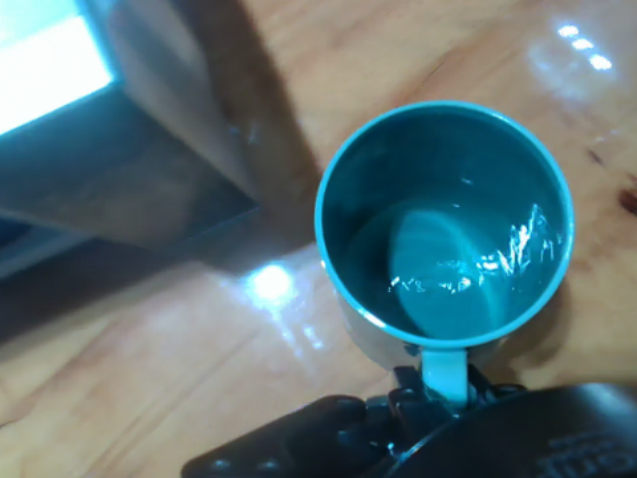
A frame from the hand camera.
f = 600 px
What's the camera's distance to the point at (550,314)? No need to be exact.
17 in
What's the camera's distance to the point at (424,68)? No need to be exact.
18 in
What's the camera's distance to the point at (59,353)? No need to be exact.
18 in
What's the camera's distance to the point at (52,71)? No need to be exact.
7 in
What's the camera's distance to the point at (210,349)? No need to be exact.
17 in
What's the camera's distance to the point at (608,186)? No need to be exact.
17 in
